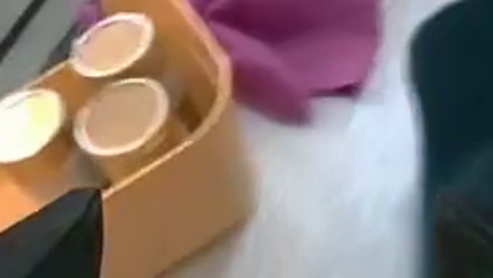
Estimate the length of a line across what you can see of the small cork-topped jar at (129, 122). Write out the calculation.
True size ~ 5.8 cm
Edge pixels: (85, 152), (167, 98)
Apparent size = sqrt((167 - 85)**2 + (152 - 98)**2) = 98 px
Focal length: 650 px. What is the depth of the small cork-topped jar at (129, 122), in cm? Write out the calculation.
Distance from the camera = focal length * true size / apparent size = 650 * 5.8 / 98 = 38.5 cm
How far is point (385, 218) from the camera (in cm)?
41.8
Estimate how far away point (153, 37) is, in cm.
43.0
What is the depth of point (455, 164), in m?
0.41
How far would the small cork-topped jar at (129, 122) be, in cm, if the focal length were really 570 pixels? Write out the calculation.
Distance from the camera = focal length * true size / apparent size = 570 * 5.8 / 98 = 33.7 cm
